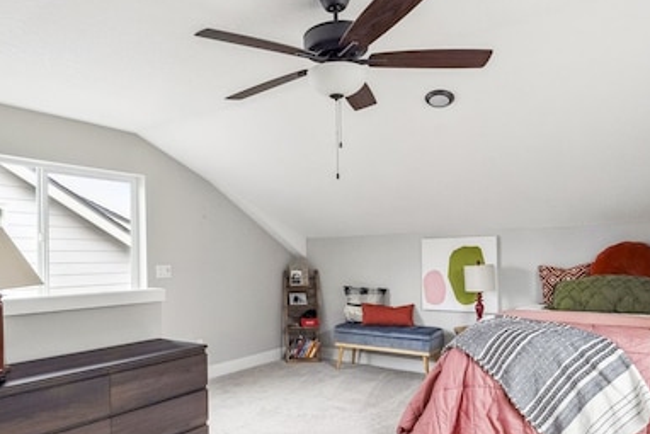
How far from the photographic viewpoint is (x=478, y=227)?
4.97 m

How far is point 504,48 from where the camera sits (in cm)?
294

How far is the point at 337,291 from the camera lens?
5.89 meters

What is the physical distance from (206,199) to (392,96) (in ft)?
7.75

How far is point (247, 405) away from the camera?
13.2 ft

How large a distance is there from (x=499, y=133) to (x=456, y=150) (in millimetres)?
353

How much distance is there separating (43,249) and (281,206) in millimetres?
2398

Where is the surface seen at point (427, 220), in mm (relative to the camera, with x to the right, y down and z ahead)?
(989, 49, 5059)

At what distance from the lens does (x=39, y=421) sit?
82.9 inches

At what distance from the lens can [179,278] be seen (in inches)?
185

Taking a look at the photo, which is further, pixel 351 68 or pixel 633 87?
pixel 633 87

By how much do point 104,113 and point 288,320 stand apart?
10.2 ft

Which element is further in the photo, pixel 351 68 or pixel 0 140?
pixel 0 140

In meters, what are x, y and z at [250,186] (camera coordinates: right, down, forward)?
(-0.76, -0.30, 5.04)

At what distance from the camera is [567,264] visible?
15.1 feet

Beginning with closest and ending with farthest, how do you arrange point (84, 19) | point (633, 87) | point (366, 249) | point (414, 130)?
point (84, 19)
point (633, 87)
point (414, 130)
point (366, 249)

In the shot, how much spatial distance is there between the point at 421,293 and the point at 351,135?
211 cm

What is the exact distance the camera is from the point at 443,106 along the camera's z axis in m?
3.50

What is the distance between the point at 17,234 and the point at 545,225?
4.42 meters

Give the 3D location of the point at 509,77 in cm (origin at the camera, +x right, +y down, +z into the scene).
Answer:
(108, -81, 316)

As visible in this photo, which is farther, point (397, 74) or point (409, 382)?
point (409, 382)

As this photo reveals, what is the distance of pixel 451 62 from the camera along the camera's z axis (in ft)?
7.59

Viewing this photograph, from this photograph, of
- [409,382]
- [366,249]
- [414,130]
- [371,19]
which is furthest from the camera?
[366,249]
